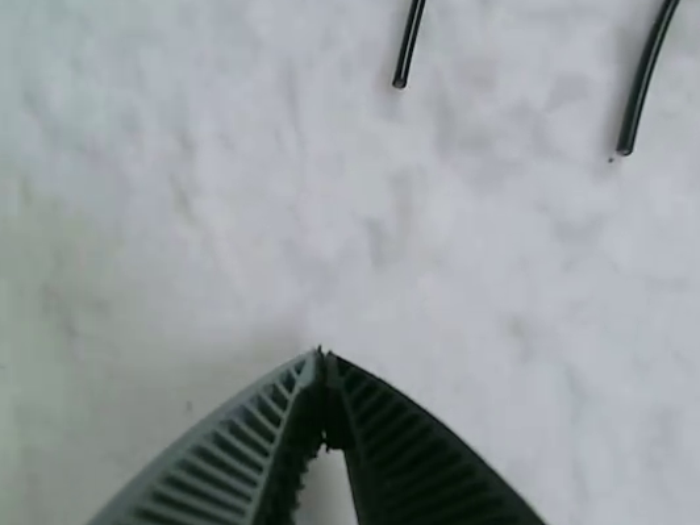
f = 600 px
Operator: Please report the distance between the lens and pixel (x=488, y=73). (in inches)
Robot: 5.0 in.
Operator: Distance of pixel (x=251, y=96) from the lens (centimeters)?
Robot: 13.8 cm.
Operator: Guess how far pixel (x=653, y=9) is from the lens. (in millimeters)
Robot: 122 mm.
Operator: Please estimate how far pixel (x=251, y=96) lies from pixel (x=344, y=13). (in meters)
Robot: 0.028 m.
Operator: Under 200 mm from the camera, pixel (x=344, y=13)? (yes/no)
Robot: Yes.
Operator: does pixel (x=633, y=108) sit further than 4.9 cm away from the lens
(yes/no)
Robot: Yes.
